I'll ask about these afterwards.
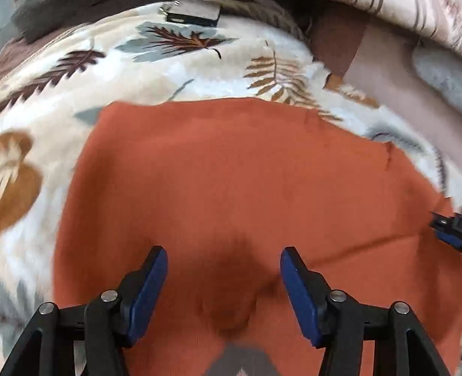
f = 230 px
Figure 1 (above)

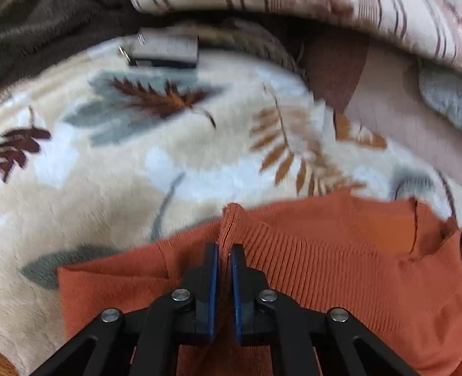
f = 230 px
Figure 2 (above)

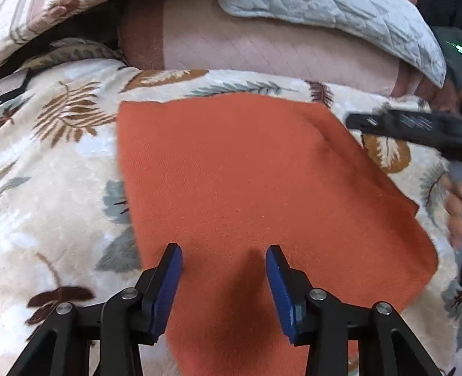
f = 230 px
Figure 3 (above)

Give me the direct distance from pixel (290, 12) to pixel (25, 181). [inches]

Around 18.6 inches

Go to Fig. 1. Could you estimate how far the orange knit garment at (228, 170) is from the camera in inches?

Around 7.1 inches

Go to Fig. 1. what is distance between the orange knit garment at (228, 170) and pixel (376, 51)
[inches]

Around 17.2 inches

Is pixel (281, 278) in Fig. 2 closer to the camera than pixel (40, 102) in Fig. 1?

Yes

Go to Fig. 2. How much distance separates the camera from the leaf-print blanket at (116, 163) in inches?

Around 6.3 inches

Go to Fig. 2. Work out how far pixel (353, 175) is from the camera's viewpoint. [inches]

Around 9.7 inches

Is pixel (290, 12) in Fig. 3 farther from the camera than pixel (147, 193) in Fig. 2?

Yes

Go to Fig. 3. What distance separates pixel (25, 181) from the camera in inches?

Around 6.7 inches

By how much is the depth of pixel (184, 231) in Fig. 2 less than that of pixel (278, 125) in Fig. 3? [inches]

3.0 inches

